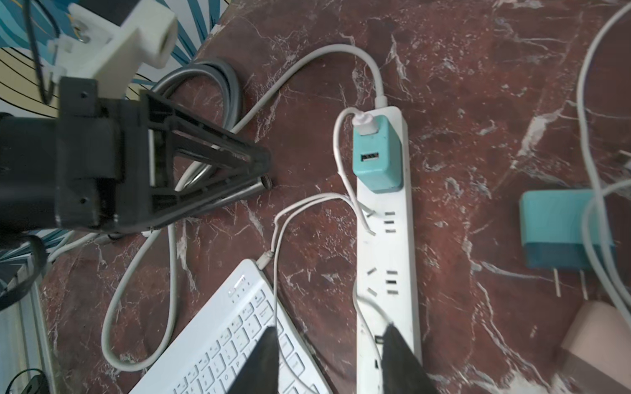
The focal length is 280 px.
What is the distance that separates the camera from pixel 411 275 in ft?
0.676

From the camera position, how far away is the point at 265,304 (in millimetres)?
276

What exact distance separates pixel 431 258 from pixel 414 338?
0.056m

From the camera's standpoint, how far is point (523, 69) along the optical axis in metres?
0.219

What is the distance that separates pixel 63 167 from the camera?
0.124m

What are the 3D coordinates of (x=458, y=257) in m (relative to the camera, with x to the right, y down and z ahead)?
(0.108, 0.042, 0.211)

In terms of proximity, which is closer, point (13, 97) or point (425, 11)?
point (425, 11)

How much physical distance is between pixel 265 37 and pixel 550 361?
426 mm

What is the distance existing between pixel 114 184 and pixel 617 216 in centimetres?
29.5

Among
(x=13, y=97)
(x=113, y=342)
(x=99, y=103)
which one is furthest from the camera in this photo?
(x=13, y=97)

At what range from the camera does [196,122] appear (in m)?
0.170

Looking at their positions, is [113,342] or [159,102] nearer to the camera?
[159,102]

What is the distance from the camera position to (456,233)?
8.47 inches

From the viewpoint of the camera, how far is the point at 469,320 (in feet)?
0.650

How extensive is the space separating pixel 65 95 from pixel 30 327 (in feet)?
1.724

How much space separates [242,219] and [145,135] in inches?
7.13

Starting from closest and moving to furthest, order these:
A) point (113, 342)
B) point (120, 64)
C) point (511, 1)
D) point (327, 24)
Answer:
point (120, 64) → point (511, 1) → point (327, 24) → point (113, 342)

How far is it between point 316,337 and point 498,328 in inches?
5.49

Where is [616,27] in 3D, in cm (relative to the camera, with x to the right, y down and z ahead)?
(22.7, -11.9, 19.5)

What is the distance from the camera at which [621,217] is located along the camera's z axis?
0.173m

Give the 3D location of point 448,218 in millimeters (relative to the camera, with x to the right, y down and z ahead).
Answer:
(106, 15, 220)

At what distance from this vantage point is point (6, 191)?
13.5cm

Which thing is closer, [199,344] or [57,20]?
[199,344]
